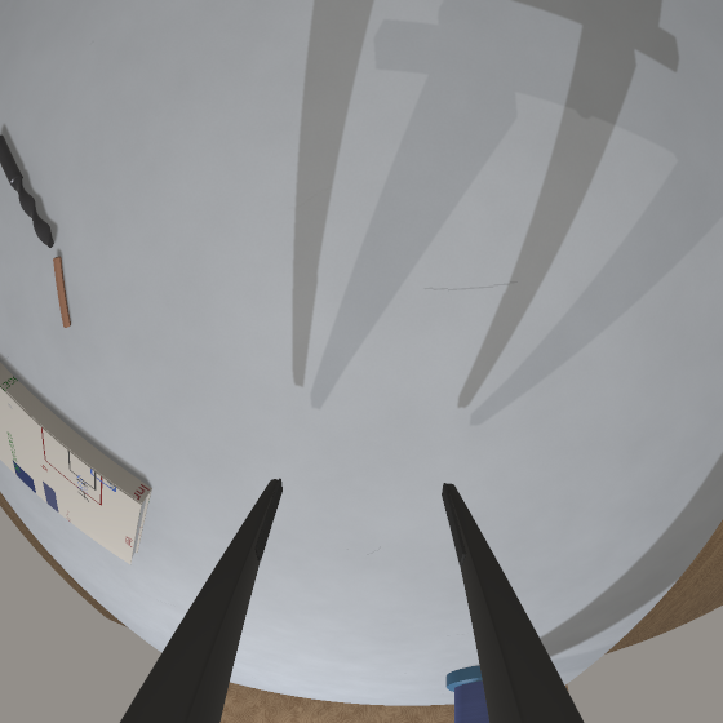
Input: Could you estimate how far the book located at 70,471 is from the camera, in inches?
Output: 7 in
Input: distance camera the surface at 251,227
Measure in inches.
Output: 5 in
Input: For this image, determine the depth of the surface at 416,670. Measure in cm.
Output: 32 cm
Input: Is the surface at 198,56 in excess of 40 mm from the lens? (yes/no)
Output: Yes
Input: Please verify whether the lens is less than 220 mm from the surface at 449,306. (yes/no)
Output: Yes
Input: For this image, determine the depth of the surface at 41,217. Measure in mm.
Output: 122 mm
